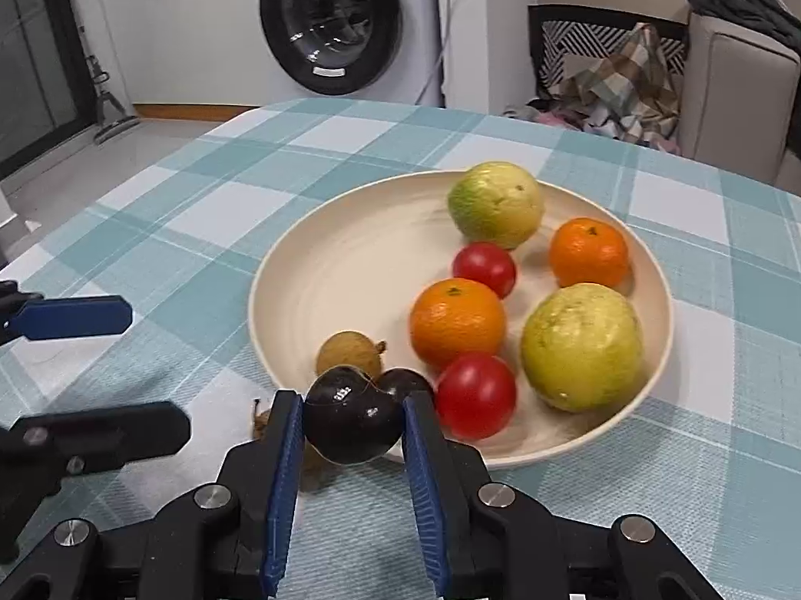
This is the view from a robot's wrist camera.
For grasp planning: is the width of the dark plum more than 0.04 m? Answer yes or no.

No

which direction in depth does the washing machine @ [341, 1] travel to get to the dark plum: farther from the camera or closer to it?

Closer

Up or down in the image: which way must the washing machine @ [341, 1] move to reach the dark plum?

Down

